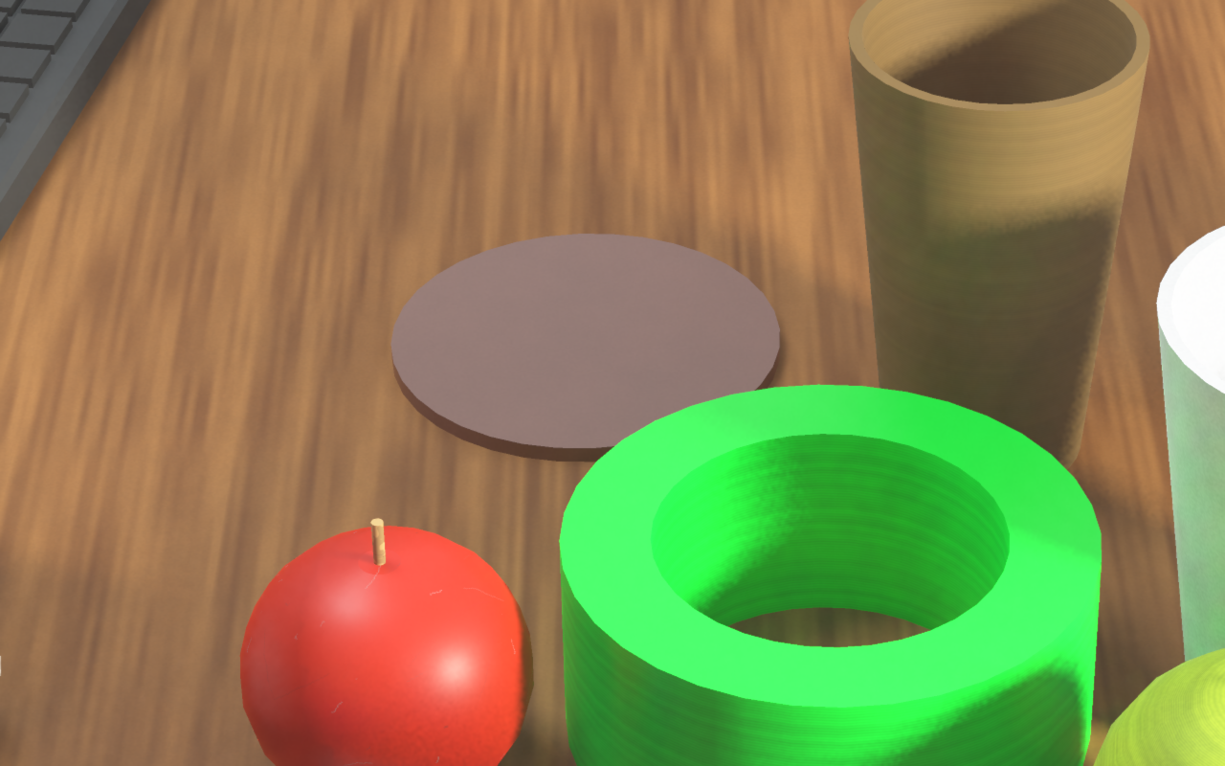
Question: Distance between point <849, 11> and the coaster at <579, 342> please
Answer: around 0.192 m

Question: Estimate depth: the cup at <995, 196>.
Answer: around 0.841 m

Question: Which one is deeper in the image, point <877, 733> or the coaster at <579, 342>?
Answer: the coaster at <579, 342>

